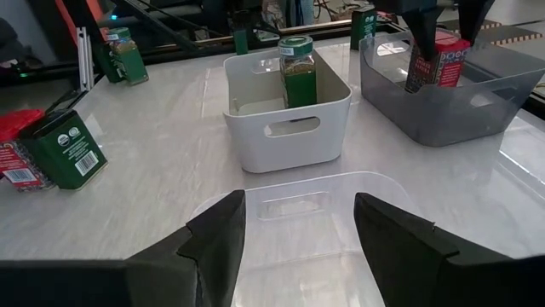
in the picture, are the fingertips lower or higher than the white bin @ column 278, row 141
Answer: In the picture, the fingertips appear lower than the white bin @ column 278, row 141.
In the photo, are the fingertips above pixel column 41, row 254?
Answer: Yes.
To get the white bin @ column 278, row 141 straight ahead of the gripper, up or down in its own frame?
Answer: In the tool frame, the vertical direction toward the white bin @ column 278, row 141 is down.
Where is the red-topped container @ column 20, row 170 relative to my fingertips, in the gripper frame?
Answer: Move the gripper 0.313 m left, 0.075 m down and 0.200 m forward.
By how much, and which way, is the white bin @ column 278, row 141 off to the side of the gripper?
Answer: It's 0.005 m left.
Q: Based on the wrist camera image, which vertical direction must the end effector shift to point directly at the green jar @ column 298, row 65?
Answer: Up.
